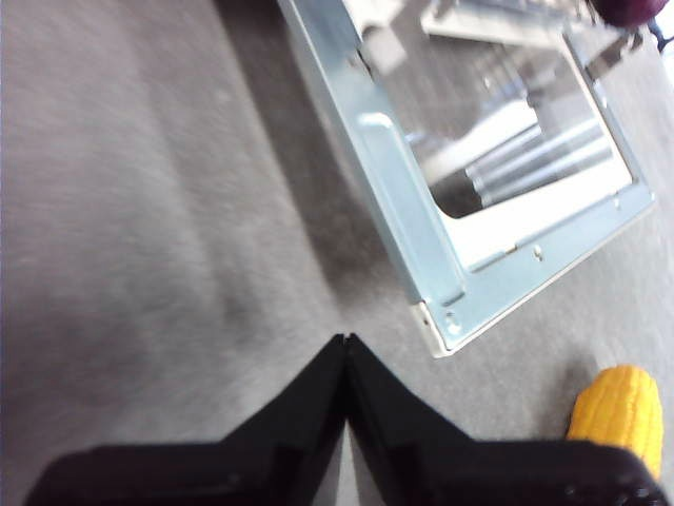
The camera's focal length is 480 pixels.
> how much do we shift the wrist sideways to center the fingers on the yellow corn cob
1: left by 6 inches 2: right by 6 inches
2
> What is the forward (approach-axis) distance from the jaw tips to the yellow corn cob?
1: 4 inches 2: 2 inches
1
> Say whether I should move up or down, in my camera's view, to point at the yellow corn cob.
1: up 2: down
2
